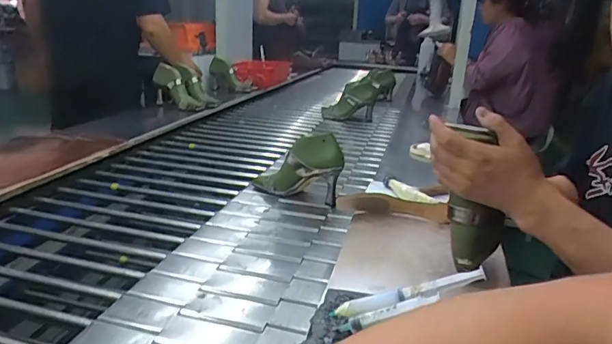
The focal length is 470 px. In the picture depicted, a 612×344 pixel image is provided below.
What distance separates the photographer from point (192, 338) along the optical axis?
0.606m

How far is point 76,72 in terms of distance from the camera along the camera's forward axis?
6.640ft

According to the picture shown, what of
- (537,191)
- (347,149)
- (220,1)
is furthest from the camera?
(220,1)

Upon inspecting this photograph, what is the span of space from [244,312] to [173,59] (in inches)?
62.72

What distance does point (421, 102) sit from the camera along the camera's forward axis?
2591mm

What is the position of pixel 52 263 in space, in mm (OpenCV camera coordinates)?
(-419, 151, 770)

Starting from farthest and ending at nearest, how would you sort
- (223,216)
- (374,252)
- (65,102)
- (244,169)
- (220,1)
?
(220,1) → (65,102) → (244,169) → (223,216) → (374,252)

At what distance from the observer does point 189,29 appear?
2427 mm

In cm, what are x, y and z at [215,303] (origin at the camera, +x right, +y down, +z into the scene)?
(-13.3, 19.3, 68.5)

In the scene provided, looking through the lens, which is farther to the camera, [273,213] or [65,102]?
[65,102]

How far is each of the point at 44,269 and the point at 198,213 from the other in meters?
0.312

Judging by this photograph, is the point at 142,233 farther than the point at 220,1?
No

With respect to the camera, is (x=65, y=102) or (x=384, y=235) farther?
(x=65, y=102)

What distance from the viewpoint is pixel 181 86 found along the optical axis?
1.812 m

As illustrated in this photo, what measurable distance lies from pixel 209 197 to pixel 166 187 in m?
0.132

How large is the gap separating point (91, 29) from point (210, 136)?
816mm

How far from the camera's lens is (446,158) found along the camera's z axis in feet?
1.892

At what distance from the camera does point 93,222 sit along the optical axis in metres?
0.922

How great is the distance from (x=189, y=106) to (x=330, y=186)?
3.165 feet

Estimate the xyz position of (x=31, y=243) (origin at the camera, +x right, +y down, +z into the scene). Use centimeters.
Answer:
(-48.7, 12.6, 82.6)

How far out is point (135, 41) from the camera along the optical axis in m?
2.113

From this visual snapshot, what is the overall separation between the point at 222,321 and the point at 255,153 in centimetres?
86.8

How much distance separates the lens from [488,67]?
2.162 m
